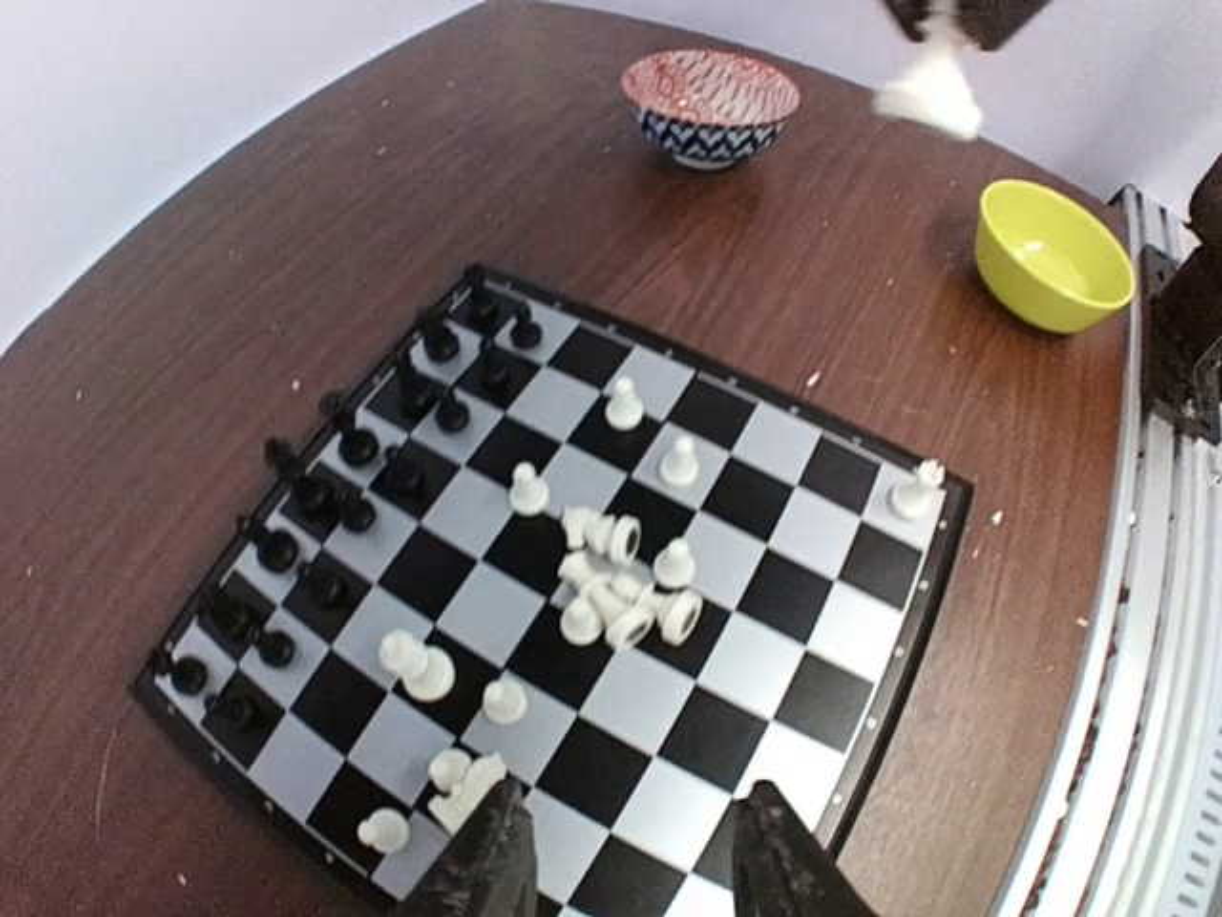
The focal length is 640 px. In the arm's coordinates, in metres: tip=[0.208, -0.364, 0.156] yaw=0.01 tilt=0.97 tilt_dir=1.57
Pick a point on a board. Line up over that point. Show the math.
Board: pixel (634, 749)
Where the gripper would land: (629, 821)
Offset right in the picture ≈ 0.001 m
Offset up in the picture ≈ 0.026 m
Picture right, in the arm's axes = (cos(yaw), sin(yaw)) = (cos(0.01), sin(0.01)) = (1.000, 0.010)
Picture up, in the arm's axes = (-sin(yaw), cos(yaw)) = (-0.010, 1.000)
Move = offset right × picture right + offset up × picture up = 0.001 × (1.000, 0.010) + 0.026 × (-0.010, 1.000) = (0.001, 0.026) m
New position = tip + move = (0.208, -0.364) + (0.001, 0.026) = (0.209, -0.338) m
Distance to move = √(0.001² + 0.026²) = 0.026 m
Already lined up (within 0.02 m)? 0.026 ≥ 0.02, so no
